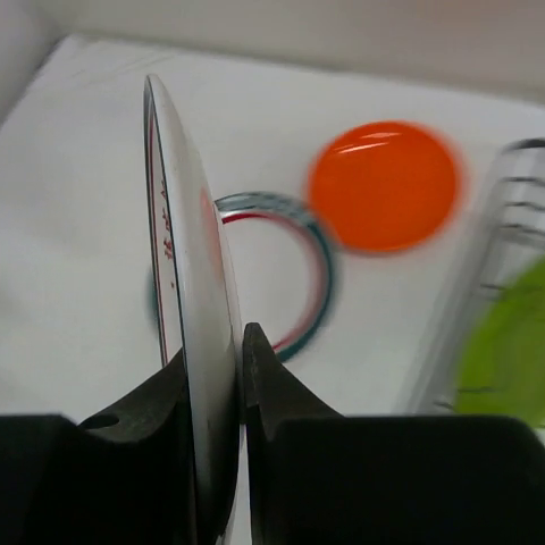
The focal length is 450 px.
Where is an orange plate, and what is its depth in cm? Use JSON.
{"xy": [384, 186], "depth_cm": 45.4}
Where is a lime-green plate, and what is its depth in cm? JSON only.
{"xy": [535, 345], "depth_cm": 27.8}
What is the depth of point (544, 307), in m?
0.288
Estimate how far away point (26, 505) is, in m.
0.033
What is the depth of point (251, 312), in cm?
44.4
